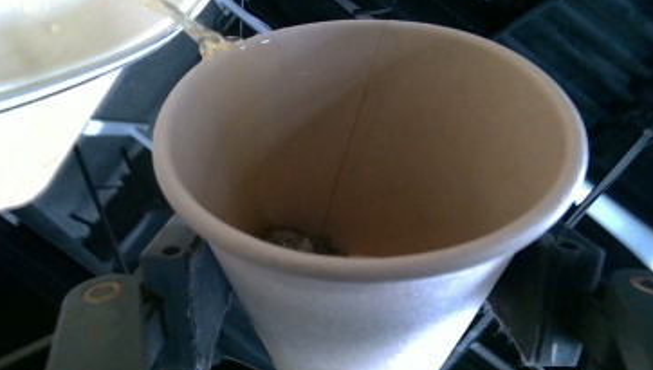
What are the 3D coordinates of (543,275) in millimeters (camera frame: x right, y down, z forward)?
(39, 16, 71)

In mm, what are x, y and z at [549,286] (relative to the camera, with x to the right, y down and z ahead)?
(40, 18, 71)

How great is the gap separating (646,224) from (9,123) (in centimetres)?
241.8

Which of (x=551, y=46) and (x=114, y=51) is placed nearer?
(x=114, y=51)

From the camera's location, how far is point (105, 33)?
0.424 ft

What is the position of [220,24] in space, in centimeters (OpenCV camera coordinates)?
(-54.1, -82.2, 197.9)

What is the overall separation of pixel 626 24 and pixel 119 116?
2269 millimetres

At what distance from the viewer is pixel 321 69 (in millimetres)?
96

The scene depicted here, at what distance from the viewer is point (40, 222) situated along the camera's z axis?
4.079 feet

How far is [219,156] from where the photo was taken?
0.09 metres

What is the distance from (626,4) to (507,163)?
2.10 metres

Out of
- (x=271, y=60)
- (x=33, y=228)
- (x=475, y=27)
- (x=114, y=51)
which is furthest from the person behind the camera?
(x=475, y=27)

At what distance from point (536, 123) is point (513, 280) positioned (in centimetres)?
3.2

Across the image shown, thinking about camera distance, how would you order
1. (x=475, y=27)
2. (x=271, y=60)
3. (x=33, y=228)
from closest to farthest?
1. (x=271, y=60)
2. (x=33, y=228)
3. (x=475, y=27)

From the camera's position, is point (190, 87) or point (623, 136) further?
point (623, 136)

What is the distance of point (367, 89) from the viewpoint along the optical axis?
4.06 inches

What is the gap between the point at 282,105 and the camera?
3.85 inches

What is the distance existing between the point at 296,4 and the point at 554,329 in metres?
2.13

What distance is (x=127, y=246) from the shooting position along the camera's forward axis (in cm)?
167.5

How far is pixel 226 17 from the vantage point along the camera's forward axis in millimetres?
1951

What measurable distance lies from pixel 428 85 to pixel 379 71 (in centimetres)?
1.3

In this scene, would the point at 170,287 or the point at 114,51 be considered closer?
the point at 170,287

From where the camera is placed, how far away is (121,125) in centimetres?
184.4
